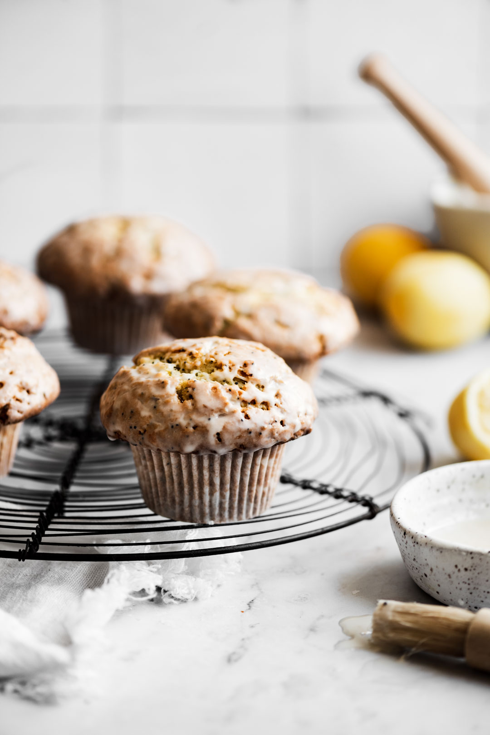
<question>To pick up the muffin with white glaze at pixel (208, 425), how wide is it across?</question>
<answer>Best guess: 8.0 centimetres.</answer>
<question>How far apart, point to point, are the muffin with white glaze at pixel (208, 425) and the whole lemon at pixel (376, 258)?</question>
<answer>Just about 28.9 centimetres.</answer>
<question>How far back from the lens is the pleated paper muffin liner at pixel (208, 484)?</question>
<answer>About 43.5 centimetres from the camera.</answer>
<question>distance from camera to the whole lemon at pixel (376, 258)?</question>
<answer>It's about 67.5 centimetres away.</answer>
